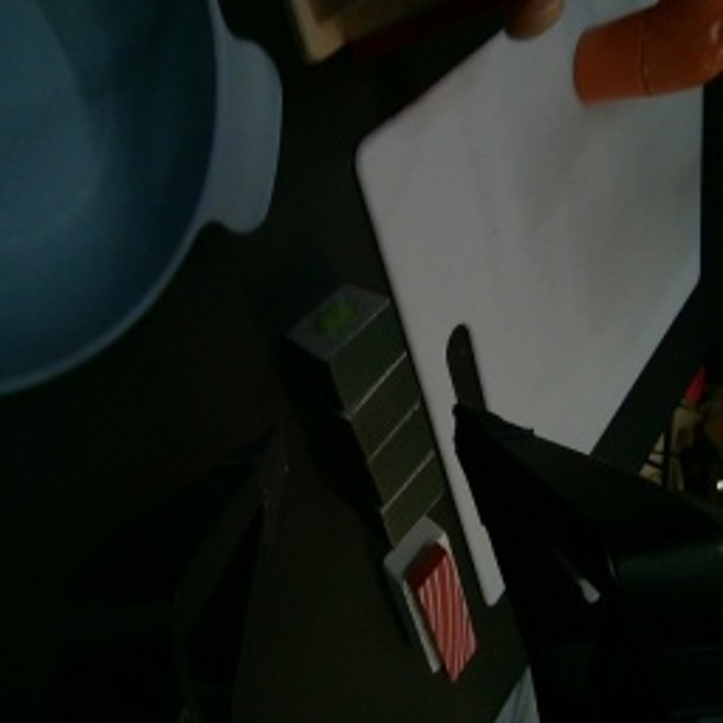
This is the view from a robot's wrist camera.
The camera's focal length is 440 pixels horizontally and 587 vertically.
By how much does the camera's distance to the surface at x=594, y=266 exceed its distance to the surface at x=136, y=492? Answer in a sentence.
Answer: In this image, the surface at x=594, y=266 is behind the surface at x=136, y=492 by roughly 13.9 cm.
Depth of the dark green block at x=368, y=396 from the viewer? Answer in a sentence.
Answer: In camera coordinates, the dark green block at x=368, y=396 has a depth of 17.6 cm.
